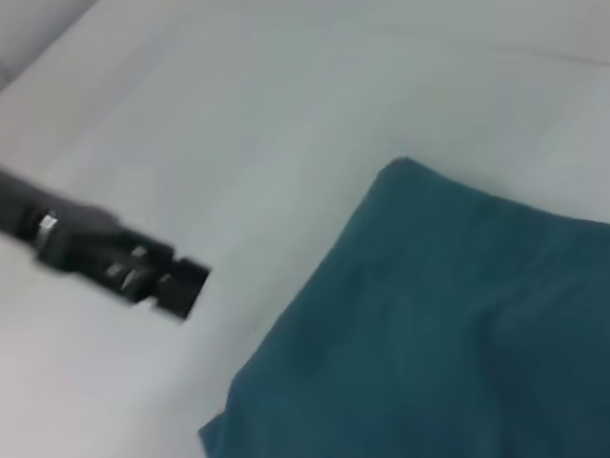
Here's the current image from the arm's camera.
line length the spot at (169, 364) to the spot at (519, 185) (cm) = 25.2
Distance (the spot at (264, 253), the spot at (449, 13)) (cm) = 24.3
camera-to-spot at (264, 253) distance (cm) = 54.4
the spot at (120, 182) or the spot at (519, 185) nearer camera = spot at (519, 185)
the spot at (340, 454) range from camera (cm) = 40.9
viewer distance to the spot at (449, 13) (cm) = 61.5
